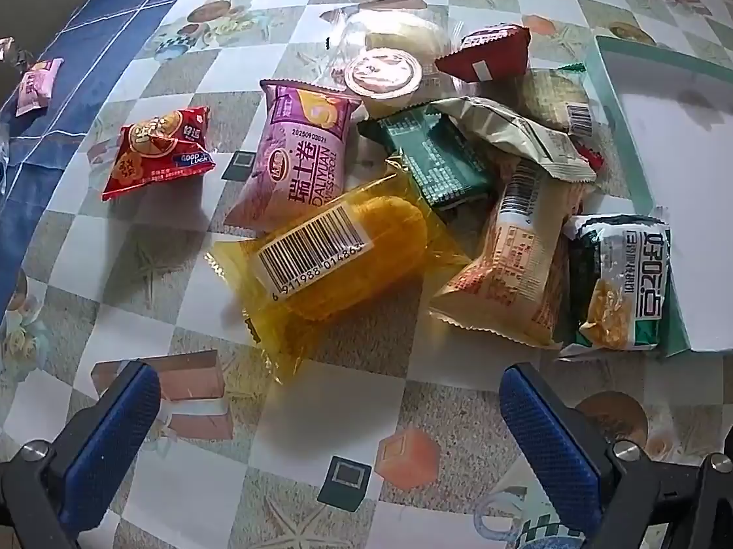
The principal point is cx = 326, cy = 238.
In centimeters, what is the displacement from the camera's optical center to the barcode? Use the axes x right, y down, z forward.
(0.4, 0.1, 17.3)
